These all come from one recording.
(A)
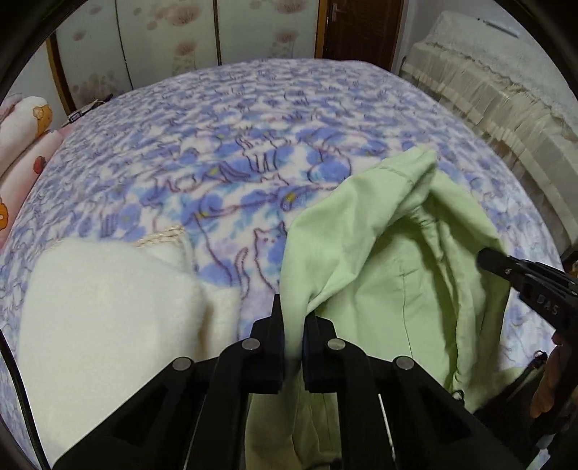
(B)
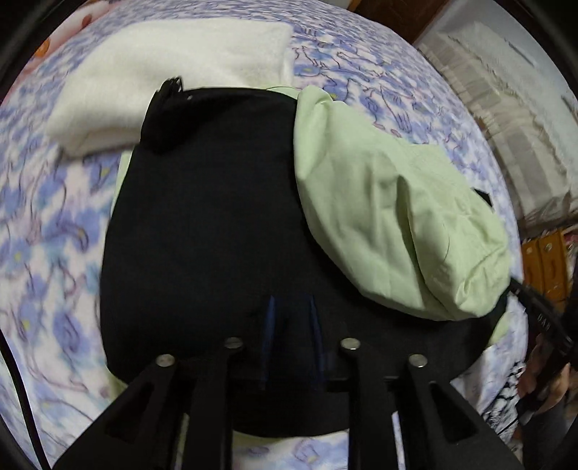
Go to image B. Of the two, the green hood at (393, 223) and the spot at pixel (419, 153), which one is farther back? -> spot at pixel (419, 153)
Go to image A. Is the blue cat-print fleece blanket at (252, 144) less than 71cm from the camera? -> Yes.
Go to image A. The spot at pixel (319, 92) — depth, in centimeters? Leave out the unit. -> 49.1
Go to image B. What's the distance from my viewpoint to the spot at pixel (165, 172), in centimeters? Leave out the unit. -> 14.7
